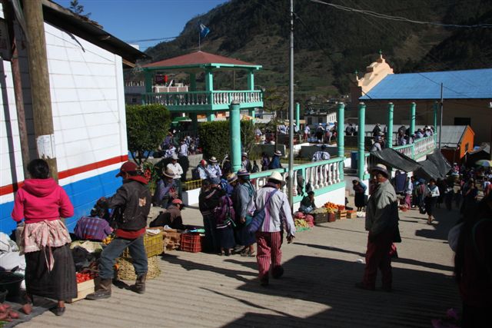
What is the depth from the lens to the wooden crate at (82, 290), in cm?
528.5
